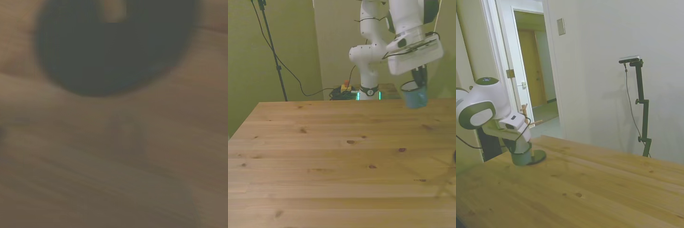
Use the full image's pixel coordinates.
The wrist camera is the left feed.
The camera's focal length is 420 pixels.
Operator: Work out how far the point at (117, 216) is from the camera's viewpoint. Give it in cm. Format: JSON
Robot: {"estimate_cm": 35.0}
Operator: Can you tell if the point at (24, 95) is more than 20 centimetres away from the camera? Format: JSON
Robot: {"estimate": true}
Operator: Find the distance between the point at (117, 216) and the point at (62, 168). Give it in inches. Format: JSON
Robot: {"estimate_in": 2.6}
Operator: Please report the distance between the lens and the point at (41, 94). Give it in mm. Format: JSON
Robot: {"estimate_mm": 417}
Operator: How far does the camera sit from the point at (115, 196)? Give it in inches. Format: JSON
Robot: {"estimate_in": 14.1}
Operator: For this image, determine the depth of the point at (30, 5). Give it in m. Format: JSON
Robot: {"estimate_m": 0.464}
